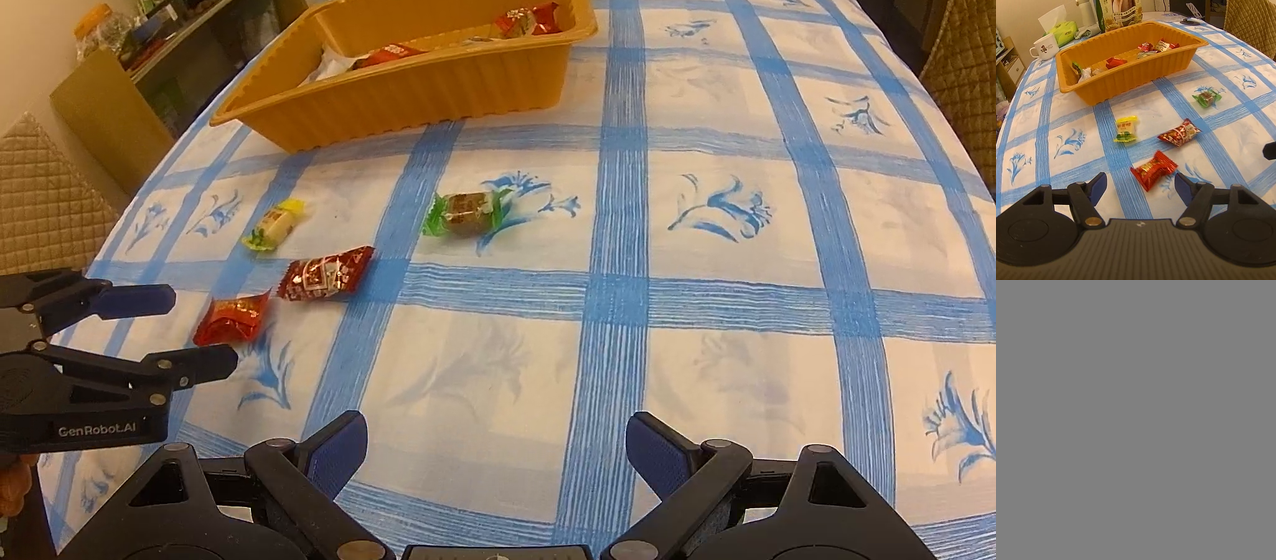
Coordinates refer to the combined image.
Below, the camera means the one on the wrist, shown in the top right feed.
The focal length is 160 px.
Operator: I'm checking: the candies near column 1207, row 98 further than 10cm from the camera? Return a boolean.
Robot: true
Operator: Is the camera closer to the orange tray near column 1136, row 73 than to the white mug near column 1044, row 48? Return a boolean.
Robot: true
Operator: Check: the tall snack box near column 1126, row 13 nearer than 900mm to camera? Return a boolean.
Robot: true
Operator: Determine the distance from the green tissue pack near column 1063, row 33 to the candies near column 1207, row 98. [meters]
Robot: 0.627m
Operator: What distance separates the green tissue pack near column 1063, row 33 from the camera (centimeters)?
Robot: 50.8cm
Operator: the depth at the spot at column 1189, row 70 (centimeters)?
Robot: 29.7cm
